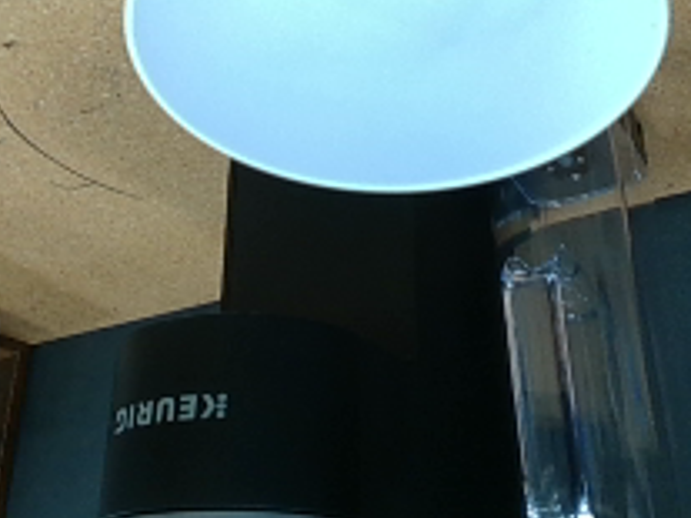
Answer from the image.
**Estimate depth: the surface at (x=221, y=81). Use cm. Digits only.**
15.9

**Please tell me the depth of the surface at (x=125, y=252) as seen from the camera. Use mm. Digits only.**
844

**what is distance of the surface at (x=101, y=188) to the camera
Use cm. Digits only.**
74.1

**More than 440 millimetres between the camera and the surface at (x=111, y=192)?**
Yes.

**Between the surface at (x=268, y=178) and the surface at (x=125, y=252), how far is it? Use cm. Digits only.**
31.5

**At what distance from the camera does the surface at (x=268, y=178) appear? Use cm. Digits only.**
56.4

